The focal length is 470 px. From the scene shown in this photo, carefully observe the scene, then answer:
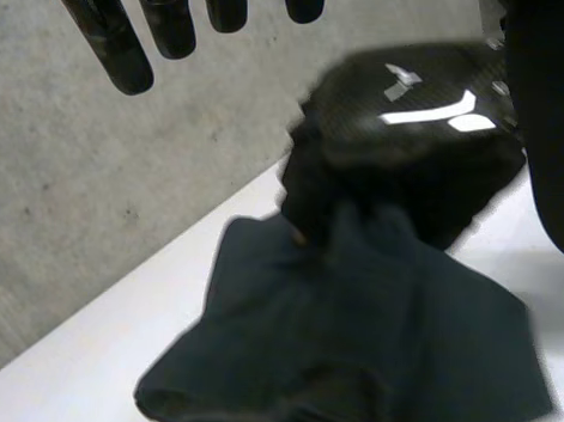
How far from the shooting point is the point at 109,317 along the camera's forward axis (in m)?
0.605

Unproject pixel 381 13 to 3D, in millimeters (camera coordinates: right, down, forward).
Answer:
(251, -500, 1158)

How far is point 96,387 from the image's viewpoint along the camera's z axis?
0.461m

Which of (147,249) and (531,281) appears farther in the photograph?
(147,249)

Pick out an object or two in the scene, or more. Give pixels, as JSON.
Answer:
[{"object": "garment", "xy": [353, 362]}]

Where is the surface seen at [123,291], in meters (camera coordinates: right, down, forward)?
(-0.217, 0.111, 0.669)

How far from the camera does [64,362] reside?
550mm

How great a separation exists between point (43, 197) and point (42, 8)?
0.848ft

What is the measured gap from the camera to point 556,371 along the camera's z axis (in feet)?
0.830

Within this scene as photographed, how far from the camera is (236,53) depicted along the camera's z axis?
866mm

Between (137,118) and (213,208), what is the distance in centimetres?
19.5

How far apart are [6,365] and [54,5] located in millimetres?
486

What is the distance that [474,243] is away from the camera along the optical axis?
1.274 ft

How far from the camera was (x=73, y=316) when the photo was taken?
677 millimetres

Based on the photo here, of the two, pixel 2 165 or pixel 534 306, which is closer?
pixel 534 306

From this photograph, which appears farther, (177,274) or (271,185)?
(271,185)

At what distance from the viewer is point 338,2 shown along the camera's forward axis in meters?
1.052

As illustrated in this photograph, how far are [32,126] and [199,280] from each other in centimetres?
31.4
